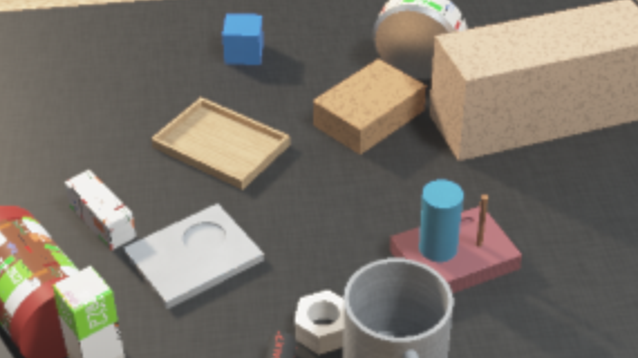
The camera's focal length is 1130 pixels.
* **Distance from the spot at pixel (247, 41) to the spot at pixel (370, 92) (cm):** 14 centimetres
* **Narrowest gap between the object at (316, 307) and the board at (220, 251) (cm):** 7 centimetres
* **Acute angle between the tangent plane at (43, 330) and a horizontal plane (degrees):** 90 deg
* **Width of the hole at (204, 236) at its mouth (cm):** 3 centimetres
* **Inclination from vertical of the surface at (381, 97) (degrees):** 89 deg
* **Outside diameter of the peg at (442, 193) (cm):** 3 centimetres
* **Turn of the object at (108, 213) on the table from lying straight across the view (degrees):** 51 deg
